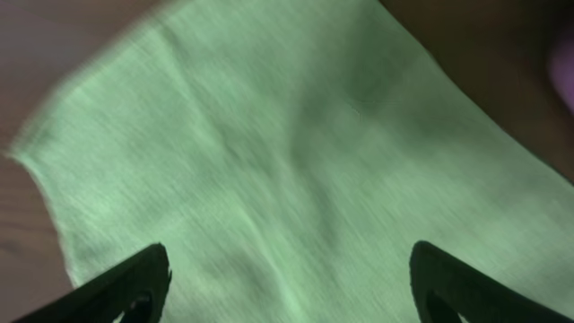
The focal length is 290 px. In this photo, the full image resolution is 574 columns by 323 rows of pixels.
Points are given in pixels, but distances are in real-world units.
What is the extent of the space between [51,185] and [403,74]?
0.904 feet

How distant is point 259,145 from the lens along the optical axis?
0.609 ft

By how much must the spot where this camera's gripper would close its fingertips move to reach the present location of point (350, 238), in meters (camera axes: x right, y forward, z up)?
(0.039, 0.077, -0.011)

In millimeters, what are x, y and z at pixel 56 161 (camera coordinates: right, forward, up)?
(-184, 233, -1)

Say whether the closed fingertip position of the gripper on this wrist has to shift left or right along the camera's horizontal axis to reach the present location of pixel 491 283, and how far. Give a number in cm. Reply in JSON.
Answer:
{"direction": "right", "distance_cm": 4.7}

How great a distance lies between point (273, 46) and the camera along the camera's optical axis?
0.594 ft

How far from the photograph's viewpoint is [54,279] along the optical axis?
23.8cm

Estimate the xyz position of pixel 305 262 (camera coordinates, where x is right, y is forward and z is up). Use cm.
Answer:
(1.3, 18.0, -6.3)

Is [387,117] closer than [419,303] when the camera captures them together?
No

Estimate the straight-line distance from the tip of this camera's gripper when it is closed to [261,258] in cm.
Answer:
9.8

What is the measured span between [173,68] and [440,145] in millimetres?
176

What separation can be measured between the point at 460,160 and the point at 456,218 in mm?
32

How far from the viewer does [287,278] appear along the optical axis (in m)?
0.183

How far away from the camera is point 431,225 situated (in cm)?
15.9

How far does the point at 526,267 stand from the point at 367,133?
0.106 meters

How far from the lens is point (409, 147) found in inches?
6.35

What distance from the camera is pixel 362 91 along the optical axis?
0.549 ft

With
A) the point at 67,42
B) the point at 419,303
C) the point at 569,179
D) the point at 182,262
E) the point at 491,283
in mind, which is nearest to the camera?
the point at 491,283

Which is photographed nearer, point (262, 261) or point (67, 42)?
point (262, 261)

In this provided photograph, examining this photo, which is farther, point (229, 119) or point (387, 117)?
point (229, 119)

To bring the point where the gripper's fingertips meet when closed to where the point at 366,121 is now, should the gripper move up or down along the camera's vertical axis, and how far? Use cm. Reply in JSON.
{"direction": "up", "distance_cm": 5.7}

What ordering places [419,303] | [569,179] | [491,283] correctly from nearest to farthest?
[491,283] → [419,303] → [569,179]

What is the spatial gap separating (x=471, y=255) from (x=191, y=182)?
0.570ft

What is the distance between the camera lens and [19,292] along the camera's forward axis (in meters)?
0.249

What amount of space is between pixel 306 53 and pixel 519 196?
0.139 meters

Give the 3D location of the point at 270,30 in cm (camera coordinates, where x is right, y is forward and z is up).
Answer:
(-0.9, 18.1, 8.1)

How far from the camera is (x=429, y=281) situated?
83mm
